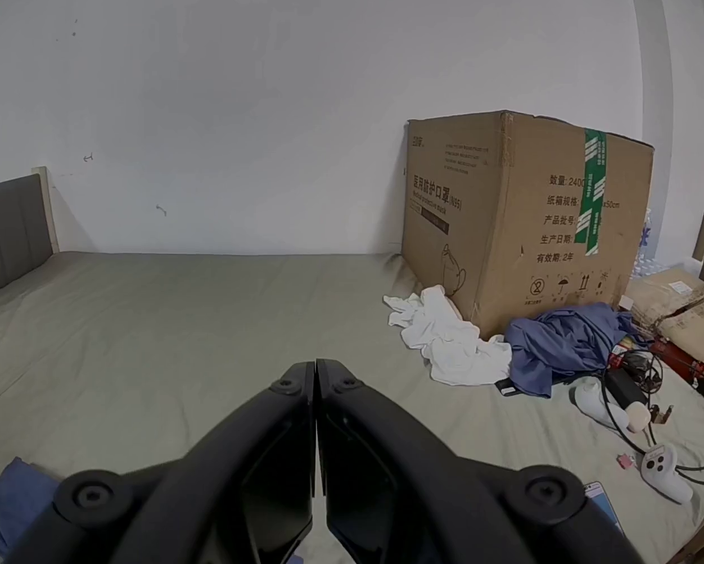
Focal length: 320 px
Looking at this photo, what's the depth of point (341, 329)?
736 mm.
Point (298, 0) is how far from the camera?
786 mm.
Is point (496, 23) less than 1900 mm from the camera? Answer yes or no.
Yes.
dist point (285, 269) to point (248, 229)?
239 mm.
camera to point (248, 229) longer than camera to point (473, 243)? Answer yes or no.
Yes.
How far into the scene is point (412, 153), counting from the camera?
1017 mm.
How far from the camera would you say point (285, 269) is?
1031 mm.
